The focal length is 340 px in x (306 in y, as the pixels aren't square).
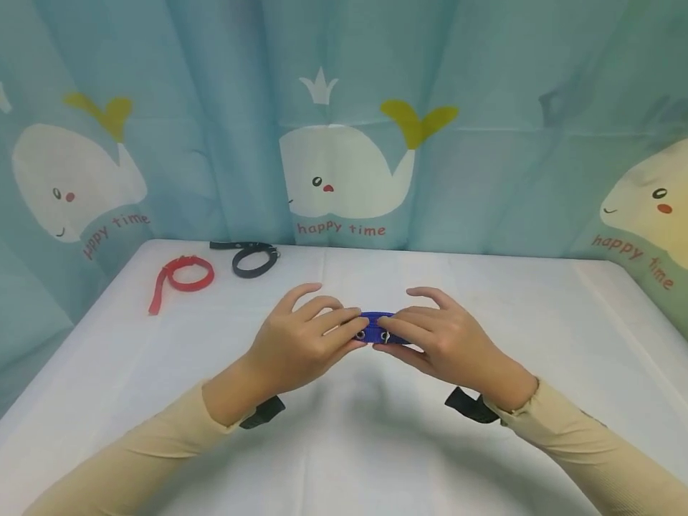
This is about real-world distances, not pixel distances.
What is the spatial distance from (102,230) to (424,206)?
0.630m

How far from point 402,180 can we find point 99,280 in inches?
24.12

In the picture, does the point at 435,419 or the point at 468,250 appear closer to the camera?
the point at 435,419

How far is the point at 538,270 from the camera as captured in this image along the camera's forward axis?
0.678m

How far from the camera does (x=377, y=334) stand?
0.333 m

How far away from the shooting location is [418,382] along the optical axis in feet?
1.608

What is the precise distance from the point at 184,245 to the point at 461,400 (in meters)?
0.581

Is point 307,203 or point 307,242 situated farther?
point 307,242

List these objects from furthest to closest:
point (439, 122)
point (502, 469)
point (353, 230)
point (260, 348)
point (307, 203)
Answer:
1. point (353, 230)
2. point (307, 203)
3. point (439, 122)
4. point (502, 469)
5. point (260, 348)

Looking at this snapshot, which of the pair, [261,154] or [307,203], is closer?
[261,154]

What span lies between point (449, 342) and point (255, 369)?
170 millimetres

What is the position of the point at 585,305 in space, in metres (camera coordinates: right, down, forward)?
(0.412, 0.091, 0.596)

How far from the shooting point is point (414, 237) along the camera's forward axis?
0.706 metres

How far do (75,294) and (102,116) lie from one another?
0.322m

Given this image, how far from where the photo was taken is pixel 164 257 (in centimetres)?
64.3

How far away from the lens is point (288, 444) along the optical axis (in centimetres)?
41.3

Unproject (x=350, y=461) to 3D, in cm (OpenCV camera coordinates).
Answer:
(0.8, 26.9, 40.5)

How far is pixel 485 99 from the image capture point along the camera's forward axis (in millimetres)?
476

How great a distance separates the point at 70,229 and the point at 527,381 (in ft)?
2.297

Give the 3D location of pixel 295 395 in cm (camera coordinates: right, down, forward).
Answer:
(-6.7, 21.0, 46.2)

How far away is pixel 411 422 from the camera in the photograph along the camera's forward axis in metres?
0.442

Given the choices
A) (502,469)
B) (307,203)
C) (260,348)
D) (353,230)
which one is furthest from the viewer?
(353,230)

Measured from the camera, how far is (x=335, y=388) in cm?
47.2
